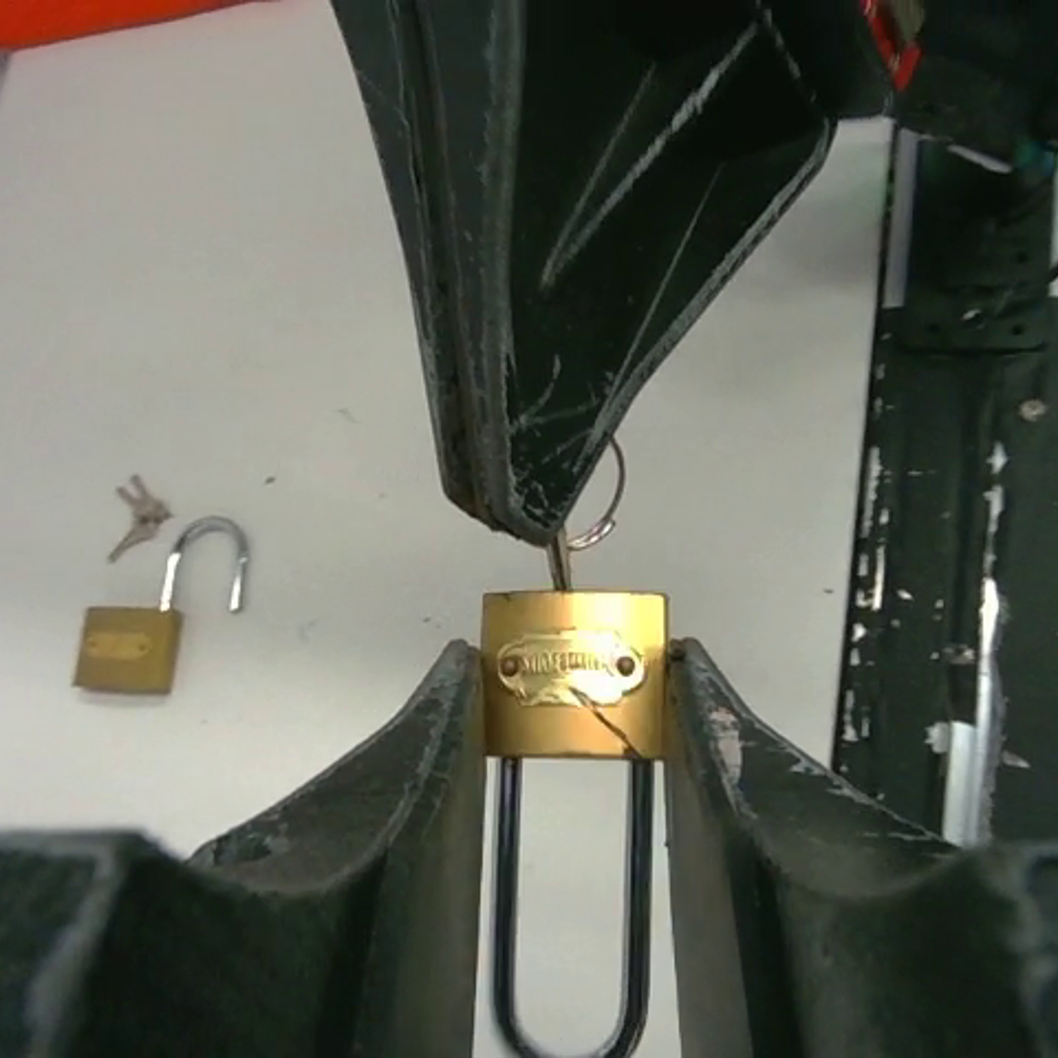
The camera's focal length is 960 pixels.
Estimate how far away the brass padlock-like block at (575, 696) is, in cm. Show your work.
Real span ≈ 2.4 cm
Edges: (575, 594), (575, 757)
Apparent span = 757 - 594 = 163 px
Depth = focal length × real span / apparent span = 960 × 2.4 / 163 = 14.1 cm
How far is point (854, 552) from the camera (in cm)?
48.0
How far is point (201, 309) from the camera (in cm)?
64.8
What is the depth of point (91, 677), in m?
0.59
